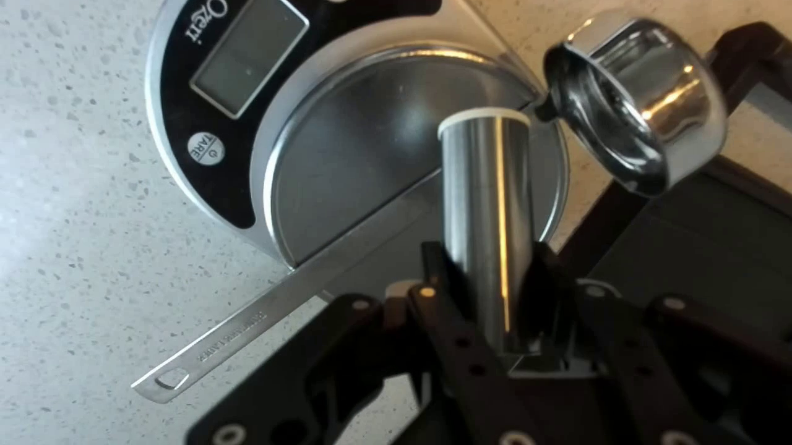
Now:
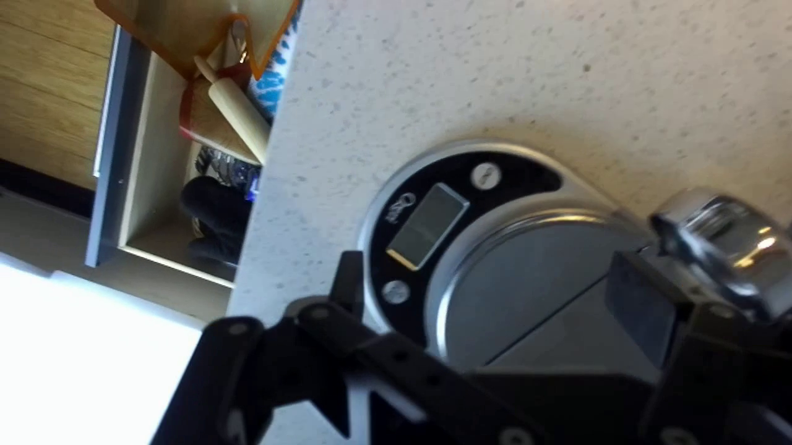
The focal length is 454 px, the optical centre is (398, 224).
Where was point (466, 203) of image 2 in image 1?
[306, 21]
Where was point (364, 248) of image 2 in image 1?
[151, 80]
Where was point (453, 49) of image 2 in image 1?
out of view
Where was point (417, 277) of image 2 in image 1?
[237, 129]
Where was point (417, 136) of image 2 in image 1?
out of view
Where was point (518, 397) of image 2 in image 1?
on the gripper
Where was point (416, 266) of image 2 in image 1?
[234, 112]
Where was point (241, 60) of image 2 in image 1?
out of view
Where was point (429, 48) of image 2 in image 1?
out of view
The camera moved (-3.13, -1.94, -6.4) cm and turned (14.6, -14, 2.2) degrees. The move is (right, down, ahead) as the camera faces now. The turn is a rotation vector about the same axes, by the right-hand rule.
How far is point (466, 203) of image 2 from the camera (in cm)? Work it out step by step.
Match in image 1: (306, 21)
Lens distortion: small
Corrected for the turn = (306, 21) rotated by (-14.6, 14, -2.2) degrees = (416, 152)
Shift in y = 152 − 203 = -51 px
Pixels from centre = 152 − 224 = -72 px
Depth = (focal length × move down − pixels from centre × move ahead) / shift = (454 × (-1.94) − (-72) × (-6.4)) / (-51) = (-880.76 − 460.8) / (-51) = -1341.56 / (-51) = 26.3 cm
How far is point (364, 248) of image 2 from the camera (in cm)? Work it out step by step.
Match in image 1: (151, 80)
Lens distortion: small
Corrected for the turn = (151, 80) rotated by (-14.6, 14, -2.2) degrees = (285, 214)
Shift in x = 285 − 364 = -79 px
Pixels from centre = 285 − 398 = -113 px
Depth = (focal length × move right − pixels from centre × move ahead) / shift = (454 × (-3.13) − (-113) × (-6.4)) / (-79) = (-1421.02 − 723.2) / (-79) = -2144.22 / (-79) = 27.1 cm
